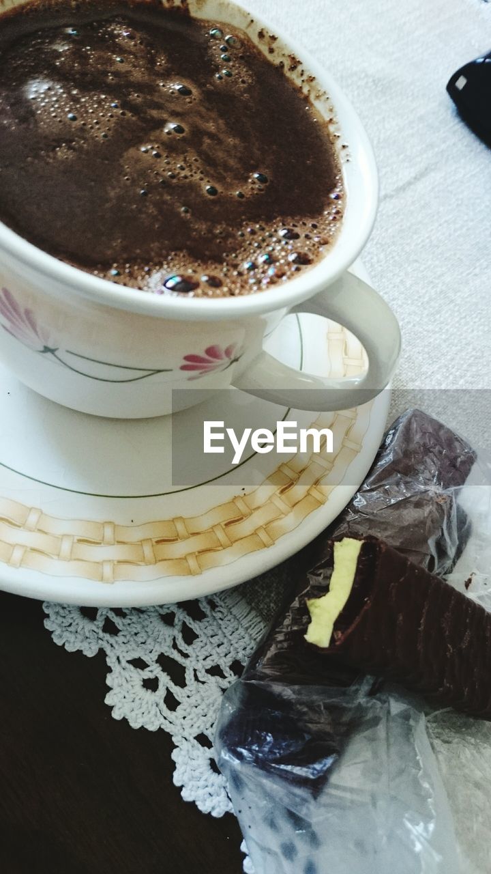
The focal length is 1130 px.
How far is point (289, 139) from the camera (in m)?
0.265
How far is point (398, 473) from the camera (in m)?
0.300
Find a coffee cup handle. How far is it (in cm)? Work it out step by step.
Pixel: (326, 390)
Opposite edges: (269, 400), (390, 308)
Span in pixels = √((390 - 269)² + (400 - 308)²) = 152 px
Physical span ≈ 3.5 cm
Depth = focal length × physical span / span in pixels = 1130 × 3.5 / 152 = 26.0 cm
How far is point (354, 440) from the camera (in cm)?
29.2
